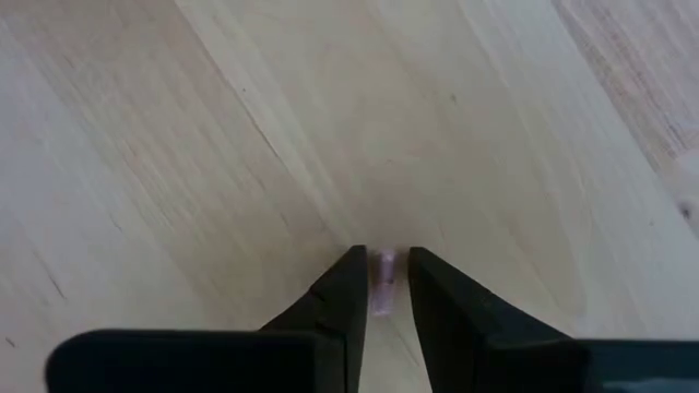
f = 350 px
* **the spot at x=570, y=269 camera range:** 4.0 in
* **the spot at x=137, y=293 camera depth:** 4.1 in
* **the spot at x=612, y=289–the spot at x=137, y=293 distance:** 5.5 in
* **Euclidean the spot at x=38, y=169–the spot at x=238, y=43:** 2.7 in
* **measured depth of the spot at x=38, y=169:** 4.0 in
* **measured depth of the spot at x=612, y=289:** 4.0 in
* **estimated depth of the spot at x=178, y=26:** 3.9 in
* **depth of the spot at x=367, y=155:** 4.0 in
